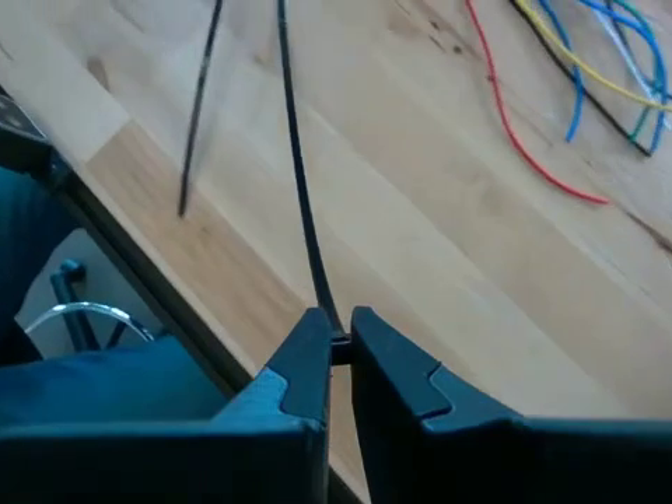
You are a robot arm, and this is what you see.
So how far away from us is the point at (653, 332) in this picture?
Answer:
approximately 10.1 inches
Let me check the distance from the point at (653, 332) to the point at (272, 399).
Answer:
approximately 10.5 inches
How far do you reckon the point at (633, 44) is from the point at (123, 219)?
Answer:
approximately 12.8 inches
